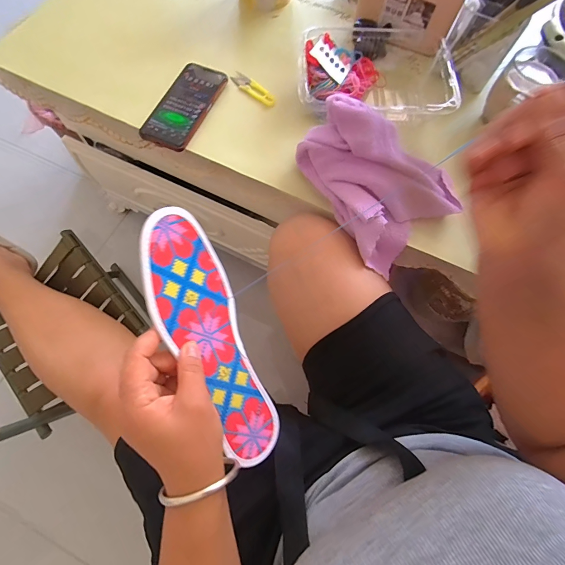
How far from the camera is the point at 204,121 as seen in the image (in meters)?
0.509

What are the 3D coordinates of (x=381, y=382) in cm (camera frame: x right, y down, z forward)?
(12.2, 12.5, 42.5)

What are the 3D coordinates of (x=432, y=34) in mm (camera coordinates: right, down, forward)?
(244, -405, 538)

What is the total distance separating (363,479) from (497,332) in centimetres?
19.3

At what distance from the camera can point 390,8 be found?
53.1cm

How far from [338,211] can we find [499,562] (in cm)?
36.5

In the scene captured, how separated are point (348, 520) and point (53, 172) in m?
1.208

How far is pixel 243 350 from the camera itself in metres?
0.339

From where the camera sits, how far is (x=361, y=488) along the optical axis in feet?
1.100

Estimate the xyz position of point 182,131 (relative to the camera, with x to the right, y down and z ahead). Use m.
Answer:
(-0.153, -0.229, 0.492)

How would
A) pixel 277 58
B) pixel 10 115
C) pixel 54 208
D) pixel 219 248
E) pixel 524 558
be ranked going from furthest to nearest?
pixel 10 115
pixel 54 208
pixel 219 248
pixel 277 58
pixel 524 558

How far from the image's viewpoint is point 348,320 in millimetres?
432

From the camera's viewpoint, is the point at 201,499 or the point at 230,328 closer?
the point at 201,499

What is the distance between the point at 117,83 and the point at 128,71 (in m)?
0.031

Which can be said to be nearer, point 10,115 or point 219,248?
point 219,248

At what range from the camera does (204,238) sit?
32.2 cm

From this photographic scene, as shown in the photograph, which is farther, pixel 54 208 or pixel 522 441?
pixel 54 208

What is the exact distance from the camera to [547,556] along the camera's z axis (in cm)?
21.9

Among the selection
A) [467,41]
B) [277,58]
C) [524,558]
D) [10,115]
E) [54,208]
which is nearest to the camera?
[524,558]

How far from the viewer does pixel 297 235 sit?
1.533 ft

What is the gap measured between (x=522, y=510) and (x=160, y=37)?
759mm

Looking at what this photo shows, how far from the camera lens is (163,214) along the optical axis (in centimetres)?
29.1

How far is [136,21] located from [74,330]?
1.811 ft
